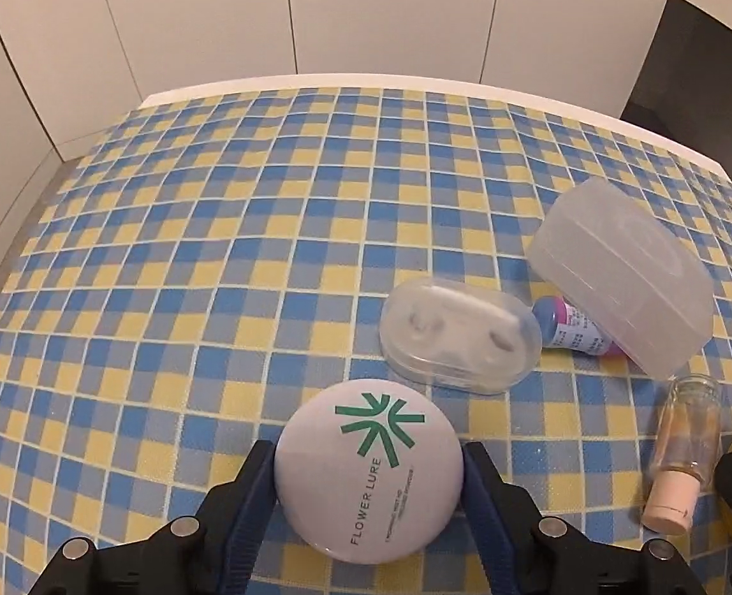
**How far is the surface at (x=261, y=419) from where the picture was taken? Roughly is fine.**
It's about 13 cm away.

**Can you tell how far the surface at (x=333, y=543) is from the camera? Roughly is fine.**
That's 9 cm.

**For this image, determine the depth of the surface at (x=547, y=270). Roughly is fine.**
Maybe 13 cm.

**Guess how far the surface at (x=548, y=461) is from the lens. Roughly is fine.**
12 cm or so.

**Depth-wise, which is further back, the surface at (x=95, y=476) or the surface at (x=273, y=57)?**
The surface at (x=273, y=57), by depth.

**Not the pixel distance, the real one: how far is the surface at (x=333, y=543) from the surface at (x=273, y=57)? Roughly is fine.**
Around 104 cm, point to point.

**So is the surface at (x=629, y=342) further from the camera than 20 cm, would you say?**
No.

